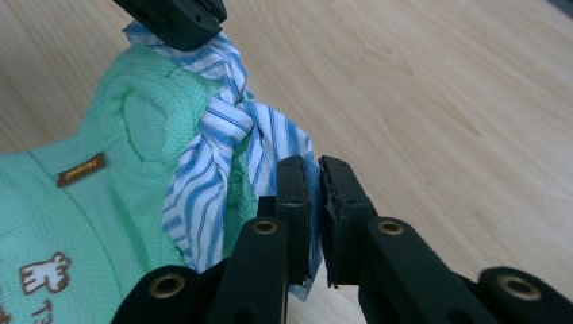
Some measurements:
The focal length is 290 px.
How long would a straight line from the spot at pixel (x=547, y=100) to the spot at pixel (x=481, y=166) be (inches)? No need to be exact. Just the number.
4
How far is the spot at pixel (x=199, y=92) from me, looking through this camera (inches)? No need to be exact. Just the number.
5
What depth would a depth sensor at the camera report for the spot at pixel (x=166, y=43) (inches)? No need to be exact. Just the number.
5
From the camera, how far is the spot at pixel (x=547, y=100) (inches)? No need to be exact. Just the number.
9
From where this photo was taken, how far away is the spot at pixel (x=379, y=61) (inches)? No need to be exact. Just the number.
9
